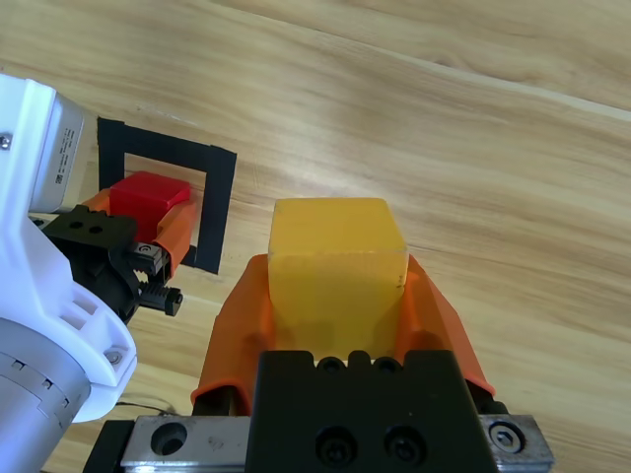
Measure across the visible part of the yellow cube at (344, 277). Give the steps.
Actual size ≈ 4.1 cm
Edge pixels: (268, 277), (405, 277)
Apparent size = 405 - 268 = 137 px
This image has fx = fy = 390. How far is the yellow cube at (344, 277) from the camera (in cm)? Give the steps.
Distance from the camera = focal length * actual size / apparent size = 390 * 4.1 / 137 = 11.7 cm
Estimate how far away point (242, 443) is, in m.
0.074
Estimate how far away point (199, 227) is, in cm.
29.9
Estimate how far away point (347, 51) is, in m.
0.237
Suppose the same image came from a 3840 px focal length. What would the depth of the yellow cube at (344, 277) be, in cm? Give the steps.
Distance from the camera = focal length * actual size / apparent size = 3840 * 4.1 / 137 = 114.9 cm
